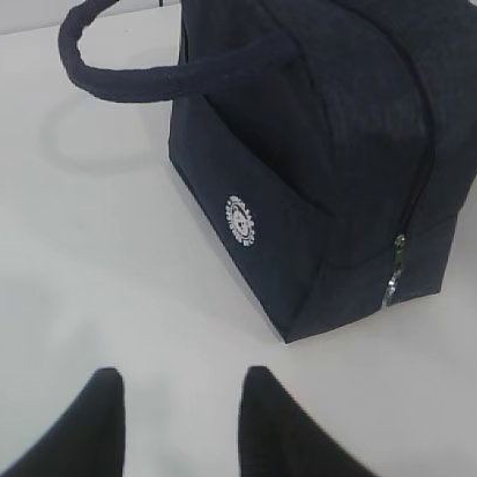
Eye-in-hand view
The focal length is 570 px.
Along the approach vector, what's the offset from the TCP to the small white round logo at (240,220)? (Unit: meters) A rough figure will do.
0.27 m
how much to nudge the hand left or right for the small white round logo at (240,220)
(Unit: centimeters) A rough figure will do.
4 cm to the right
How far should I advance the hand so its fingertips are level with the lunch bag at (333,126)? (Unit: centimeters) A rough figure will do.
17 cm
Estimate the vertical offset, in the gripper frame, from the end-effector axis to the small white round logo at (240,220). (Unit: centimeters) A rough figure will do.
4 cm down
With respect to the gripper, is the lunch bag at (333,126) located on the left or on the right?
right
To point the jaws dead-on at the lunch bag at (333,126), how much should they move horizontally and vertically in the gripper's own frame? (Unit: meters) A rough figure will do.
0.07 m to the right, then 0.04 m up
